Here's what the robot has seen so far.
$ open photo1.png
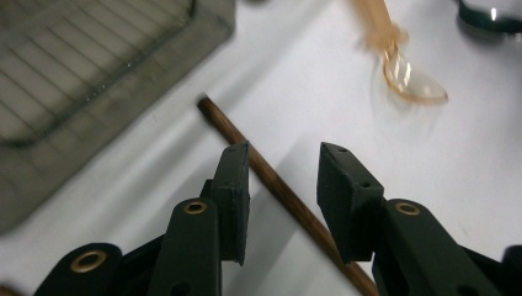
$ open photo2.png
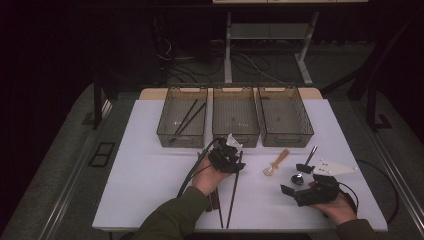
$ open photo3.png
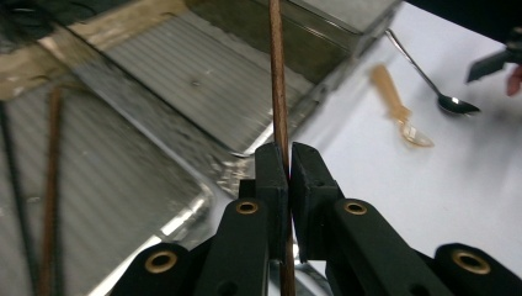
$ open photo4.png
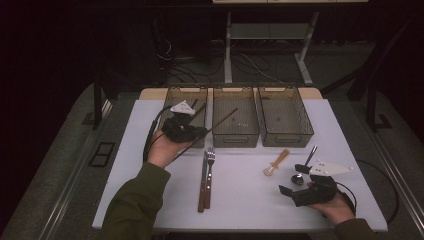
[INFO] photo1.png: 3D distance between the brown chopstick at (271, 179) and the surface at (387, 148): 63 mm
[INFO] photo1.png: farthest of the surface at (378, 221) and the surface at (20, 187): The surface at (20, 187)
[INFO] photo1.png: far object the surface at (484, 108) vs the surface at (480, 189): The surface at (484, 108)
